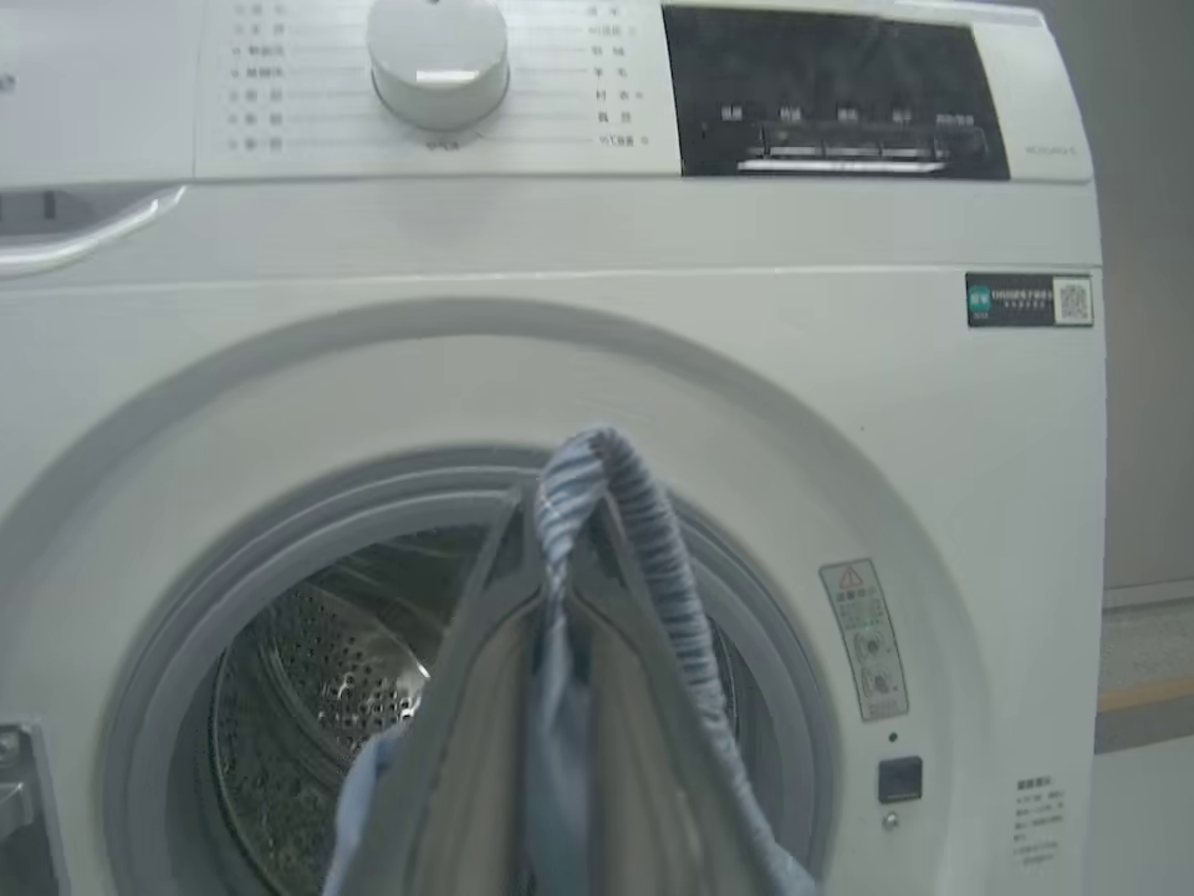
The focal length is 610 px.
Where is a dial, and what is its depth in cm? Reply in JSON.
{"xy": [434, 39], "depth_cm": 22.0}
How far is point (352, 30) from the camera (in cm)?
23.3
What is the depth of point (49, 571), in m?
0.238
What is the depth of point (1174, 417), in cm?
132.4
